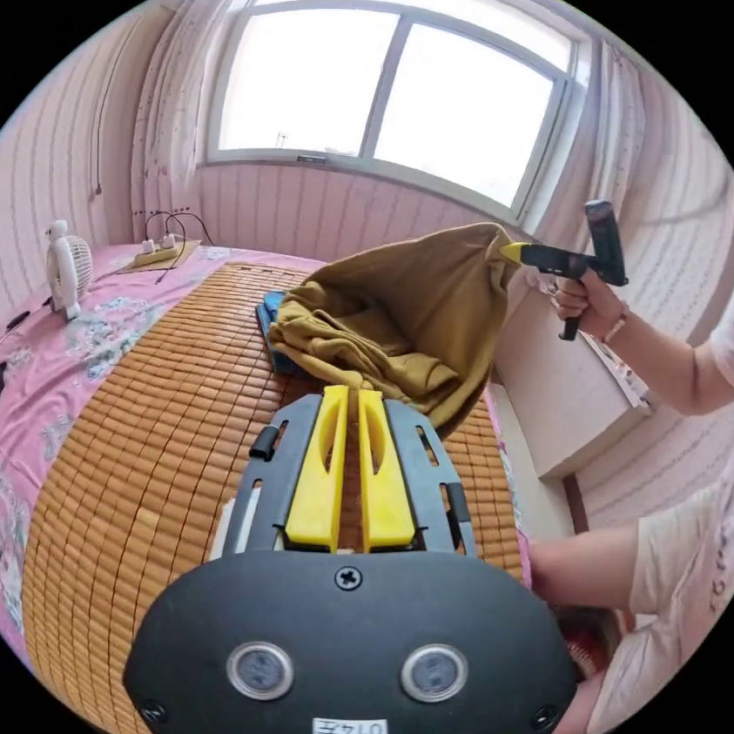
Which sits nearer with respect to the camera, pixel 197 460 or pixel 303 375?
pixel 197 460

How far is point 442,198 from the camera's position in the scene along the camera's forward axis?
1289 mm

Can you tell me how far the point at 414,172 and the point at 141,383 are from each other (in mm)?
1742

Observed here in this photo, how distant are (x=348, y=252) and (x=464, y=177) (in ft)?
3.196

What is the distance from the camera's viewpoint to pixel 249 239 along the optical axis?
1.493 m

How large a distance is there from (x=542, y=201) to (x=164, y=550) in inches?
92.44

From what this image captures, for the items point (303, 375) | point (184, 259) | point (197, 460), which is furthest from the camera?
point (184, 259)

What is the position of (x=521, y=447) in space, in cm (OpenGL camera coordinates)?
(100.2, -49.4, -134.8)

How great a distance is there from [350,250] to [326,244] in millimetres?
165

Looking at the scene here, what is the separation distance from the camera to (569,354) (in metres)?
1.192

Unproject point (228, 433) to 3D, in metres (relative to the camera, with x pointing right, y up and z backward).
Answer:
(-0.259, -0.120, -0.405)

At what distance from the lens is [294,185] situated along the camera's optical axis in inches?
50.75

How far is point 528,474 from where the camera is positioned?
120.4cm

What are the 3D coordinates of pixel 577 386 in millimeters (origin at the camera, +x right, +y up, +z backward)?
(1189, -82, -1088)

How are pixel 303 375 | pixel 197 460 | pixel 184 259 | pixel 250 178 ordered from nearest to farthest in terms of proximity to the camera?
pixel 197 460 < pixel 303 375 < pixel 184 259 < pixel 250 178

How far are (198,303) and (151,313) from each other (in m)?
0.163

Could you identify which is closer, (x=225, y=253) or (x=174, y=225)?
(x=225, y=253)

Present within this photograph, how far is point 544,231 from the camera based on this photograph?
1.315 m

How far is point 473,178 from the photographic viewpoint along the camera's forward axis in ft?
4.352

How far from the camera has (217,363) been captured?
515 millimetres

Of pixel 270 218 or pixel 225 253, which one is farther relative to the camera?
pixel 270 218

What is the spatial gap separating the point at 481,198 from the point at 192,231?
201.9 centimetres

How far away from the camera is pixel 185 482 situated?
0.315 meters
